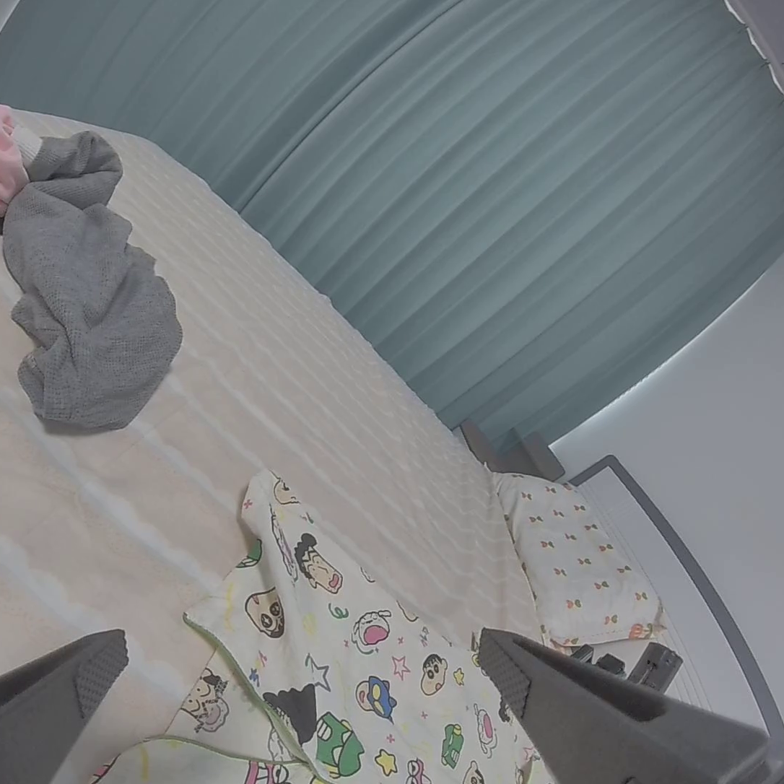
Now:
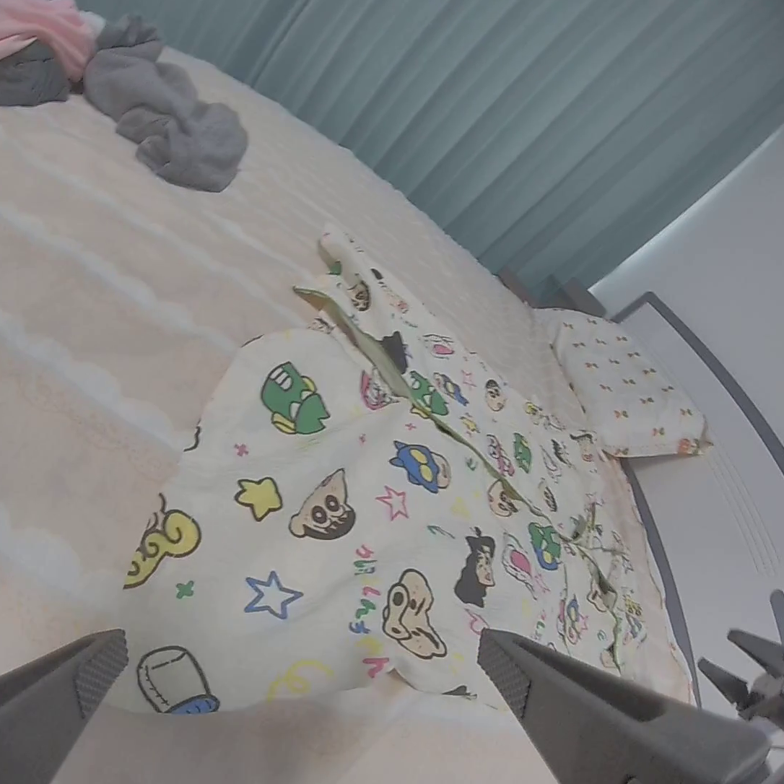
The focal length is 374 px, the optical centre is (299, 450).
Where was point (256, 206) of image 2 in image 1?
[170, 447]
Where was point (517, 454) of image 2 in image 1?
[446, 750]
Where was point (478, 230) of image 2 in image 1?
[446, 382]
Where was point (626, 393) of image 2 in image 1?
[580, 577]
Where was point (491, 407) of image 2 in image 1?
[426, 693]
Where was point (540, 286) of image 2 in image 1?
[500, 438]
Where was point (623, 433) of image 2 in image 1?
[573, 624]
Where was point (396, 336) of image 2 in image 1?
[306, 683]
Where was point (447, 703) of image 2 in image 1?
out of view
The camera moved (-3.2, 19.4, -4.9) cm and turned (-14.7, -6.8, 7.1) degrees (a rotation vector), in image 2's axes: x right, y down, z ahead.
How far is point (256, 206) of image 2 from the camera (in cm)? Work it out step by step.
Match in image 1: (170, 447)
Lens distortion: too large to triangulate
Estimated depth ≈ 36.3 cm
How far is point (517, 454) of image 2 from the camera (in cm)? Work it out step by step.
Match in image 1: (446, 750)
Lens distortion: too large to triangulate
Estimated depth ≈ 39.5 cm
